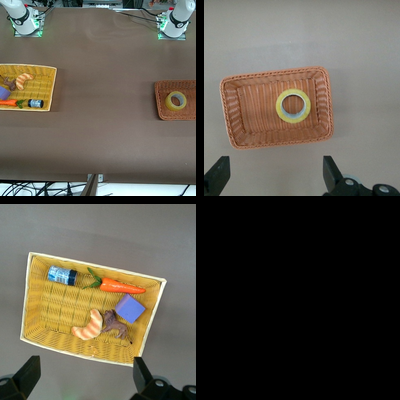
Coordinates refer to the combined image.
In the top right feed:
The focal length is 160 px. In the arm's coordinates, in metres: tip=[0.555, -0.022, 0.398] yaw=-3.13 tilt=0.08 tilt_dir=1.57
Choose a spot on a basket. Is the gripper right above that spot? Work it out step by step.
Basket: at (232, 110)
Spot straight below the gripper: (284, 99)
Offset right in the picture ~ -0.165 m
Offset up in the picture ~ -0.028 m
Picture right, in the arm's axes = (cos(yaw), sin(yaw)) = (cos(-3.13), sin(-3.13)) = (-1.000, -0.012)
Picture up, in the arm's axes = (-sin(yaw), cos(yaw)) = (0.012, -1.000)
Move = offset right * picture right + offset up * picture up = -0.165 * (-1.000, -0.012) + (-0.028) * (0.012, -1.000) = (0.165, 0.030) m
Target = tip + move = (0.555, -0.022) + (0.165, 0.030) = (0.720, 0.008) m
Length of the move = sqrt(0.165**2 + 0.030**2) = 0.168 m
Lined up (within 0.02 m)? 0.168 >= 0.02, so no
